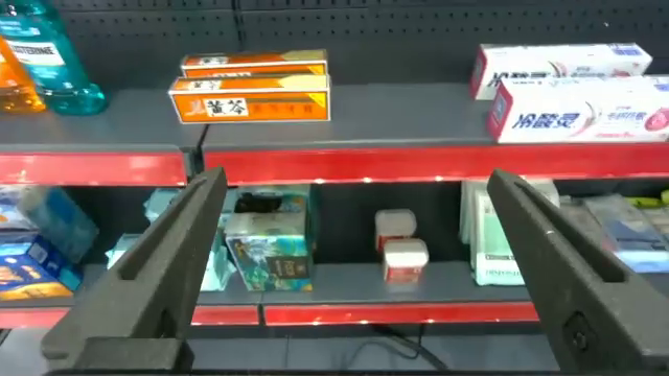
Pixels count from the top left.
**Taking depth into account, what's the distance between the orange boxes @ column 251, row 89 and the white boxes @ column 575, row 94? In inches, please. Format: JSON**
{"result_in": 13.5}

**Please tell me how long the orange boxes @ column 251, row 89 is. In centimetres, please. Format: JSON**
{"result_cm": 18.4}

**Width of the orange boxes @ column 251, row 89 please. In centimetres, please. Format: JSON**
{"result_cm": 5.0}

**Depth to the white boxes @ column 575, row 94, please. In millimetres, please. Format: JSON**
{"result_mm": 345}

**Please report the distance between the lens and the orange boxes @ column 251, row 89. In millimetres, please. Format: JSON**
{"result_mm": 395}

